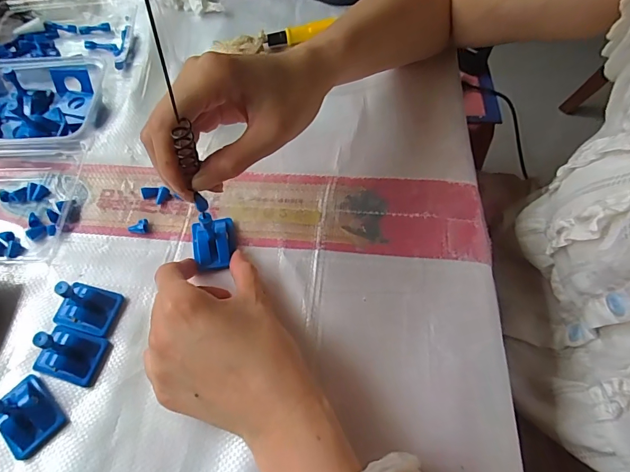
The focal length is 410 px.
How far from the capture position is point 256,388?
0.220 metres

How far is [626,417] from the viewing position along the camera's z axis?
28.8 cm

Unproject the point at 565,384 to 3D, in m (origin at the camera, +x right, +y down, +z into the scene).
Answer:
(0.189, 0.114, 0.345)

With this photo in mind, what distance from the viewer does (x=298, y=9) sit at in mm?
499

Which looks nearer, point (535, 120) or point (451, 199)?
point (451, 199)

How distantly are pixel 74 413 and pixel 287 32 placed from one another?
41.2 centimetres

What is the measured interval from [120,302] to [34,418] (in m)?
0.090

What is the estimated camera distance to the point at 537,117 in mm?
1522

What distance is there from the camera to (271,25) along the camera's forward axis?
502mm

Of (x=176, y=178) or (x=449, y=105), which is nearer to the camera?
(x=176, y=178)

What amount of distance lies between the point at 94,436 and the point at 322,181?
256 mm

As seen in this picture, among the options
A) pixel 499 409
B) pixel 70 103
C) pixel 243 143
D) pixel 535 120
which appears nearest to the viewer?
pixel 243 143

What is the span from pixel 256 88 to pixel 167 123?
56mm

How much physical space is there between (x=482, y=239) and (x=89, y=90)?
0.404m

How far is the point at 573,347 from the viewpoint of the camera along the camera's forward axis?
37.6 centimetres

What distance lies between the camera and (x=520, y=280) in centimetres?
43.5

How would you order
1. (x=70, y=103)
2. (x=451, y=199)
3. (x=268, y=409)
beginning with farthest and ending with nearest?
(x=70, y=103) > (x=451, y=199) > (x=268, y=409)

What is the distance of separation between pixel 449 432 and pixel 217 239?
0.665 feet

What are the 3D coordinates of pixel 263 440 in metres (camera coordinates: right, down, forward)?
(-0.029, 0.110, 0.222)

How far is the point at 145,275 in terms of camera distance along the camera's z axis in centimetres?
31.2

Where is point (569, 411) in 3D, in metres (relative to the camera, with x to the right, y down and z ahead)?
(0.185, 0.129, 0.333)

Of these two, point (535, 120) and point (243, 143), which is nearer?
point (243, 143)

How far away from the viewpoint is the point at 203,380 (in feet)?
0.752
